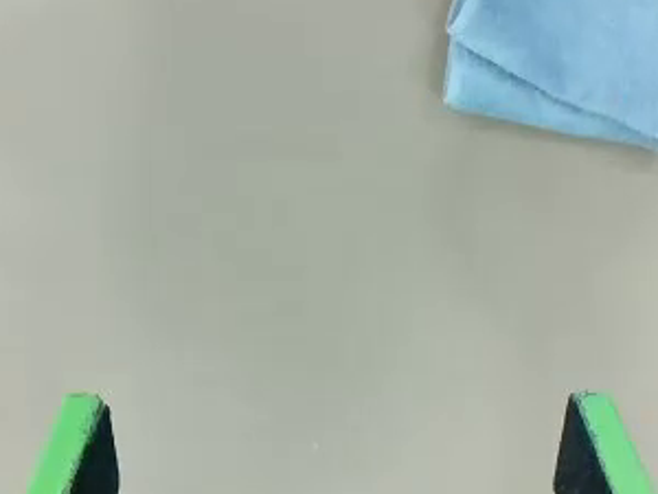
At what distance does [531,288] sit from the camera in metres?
0.520

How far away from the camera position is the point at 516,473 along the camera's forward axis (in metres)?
0.533

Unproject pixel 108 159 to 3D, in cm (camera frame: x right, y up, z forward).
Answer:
(-14.9, 5.9, 52.3)

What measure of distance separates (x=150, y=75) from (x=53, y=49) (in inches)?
2.91

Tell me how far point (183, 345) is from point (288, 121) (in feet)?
0.547

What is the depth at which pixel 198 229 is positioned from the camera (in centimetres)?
52.6

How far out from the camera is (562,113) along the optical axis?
1.618 feet

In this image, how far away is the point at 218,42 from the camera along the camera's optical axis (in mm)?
513

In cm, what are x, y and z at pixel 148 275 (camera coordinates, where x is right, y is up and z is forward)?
(-12.2, -2.0, 53.0)

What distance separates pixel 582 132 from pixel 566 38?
6.2cm

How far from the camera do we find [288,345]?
0.531 meters

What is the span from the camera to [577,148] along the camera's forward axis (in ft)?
1.674

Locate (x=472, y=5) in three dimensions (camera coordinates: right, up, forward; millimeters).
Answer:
(90, 149, 474)

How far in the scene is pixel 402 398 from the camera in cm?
53.1

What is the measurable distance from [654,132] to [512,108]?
0.313 ft

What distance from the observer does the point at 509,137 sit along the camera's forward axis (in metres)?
0.511

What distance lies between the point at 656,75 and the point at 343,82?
0.206 metres

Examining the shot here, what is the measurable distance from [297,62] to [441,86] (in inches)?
3.79
